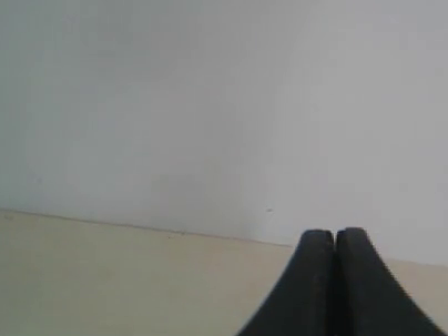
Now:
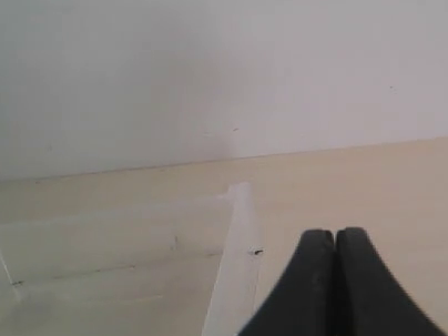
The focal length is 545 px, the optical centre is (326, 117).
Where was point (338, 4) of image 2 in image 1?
[436, 116]
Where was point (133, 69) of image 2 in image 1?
[173, 127]
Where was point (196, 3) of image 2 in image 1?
[275, 76]
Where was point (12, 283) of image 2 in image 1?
out of view
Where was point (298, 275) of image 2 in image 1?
on the gripper
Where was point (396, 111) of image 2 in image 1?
out of view
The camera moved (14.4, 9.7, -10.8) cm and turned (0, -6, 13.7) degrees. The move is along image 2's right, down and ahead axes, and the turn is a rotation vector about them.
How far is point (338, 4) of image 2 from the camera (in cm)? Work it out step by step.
Match in image 1: (436, 116)
Lens distortion: small
With the camera's turn undone = (436, 116) rotated by (0, 6, -13.7) degrees = (493, 82)
Disparity in x = 493 - 338 = 155 px
Pixels from centre = 493 - 326 = 167 px
Depth = (focal length * move right - pixels from centre * move ahead) / disparity = (545 * 14.4 - 167 * (-10.8)) / 155 = (7848 - (-1803.6)) / 155 = 9651.6 / 155 = 62.3 cm
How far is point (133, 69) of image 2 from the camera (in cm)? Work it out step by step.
Match in image 1: (173, 127)
Lens distortion: small
With the camera's turn undone = (173, 127) rotated by (0, 6, -13.7) degrees = (239, 155)
Disparity in x = 239 - 133 = 106 px
Pixels from centre = 239 - 326 = -87 px
Depth = (focal length * move right - pixels from centre * move ahead) / disparity = (545 * 14.4 - (-87) * (-10.8)) / 106 = (7848 - 939.6) / 106 = 6908.4 / 106 = 65.2 cm
